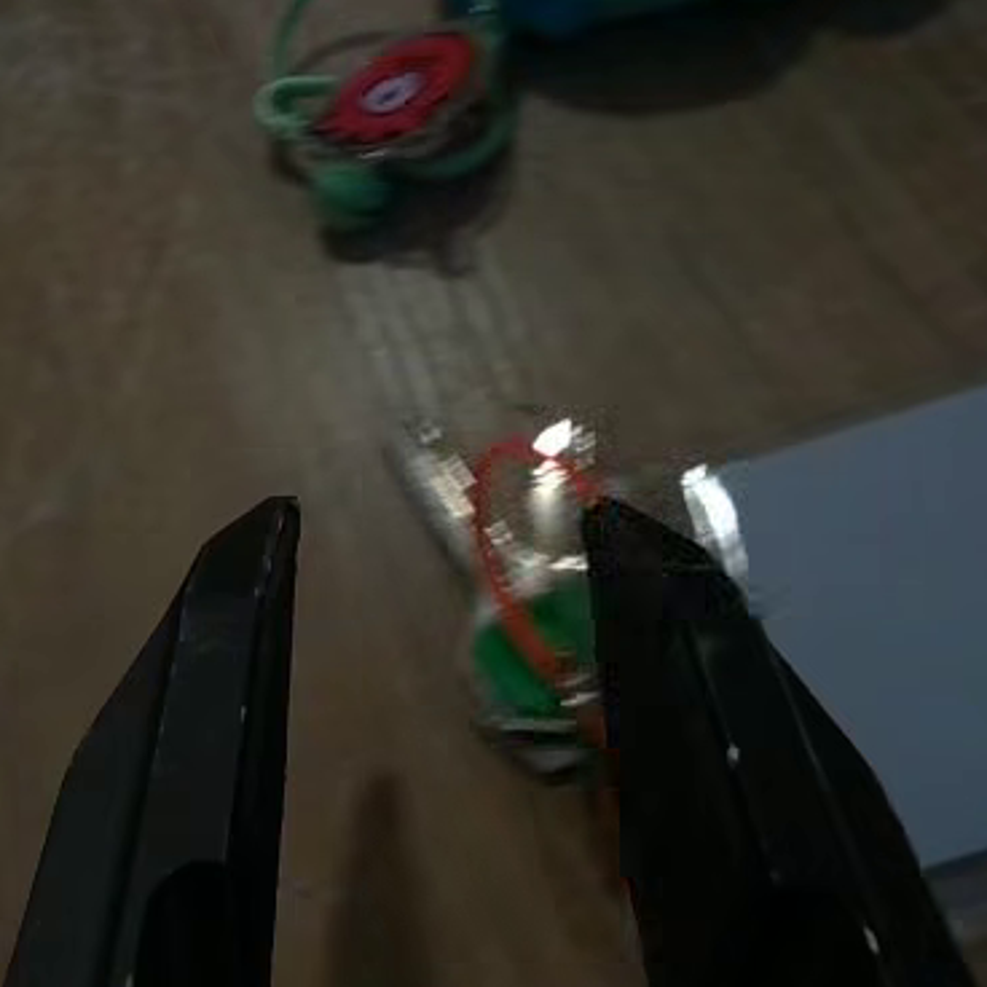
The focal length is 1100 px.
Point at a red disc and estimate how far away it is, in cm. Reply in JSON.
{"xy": [406, 84], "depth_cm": 20.2}
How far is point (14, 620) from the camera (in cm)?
17.7
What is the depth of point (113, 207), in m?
0.214
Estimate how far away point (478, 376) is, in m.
0.182
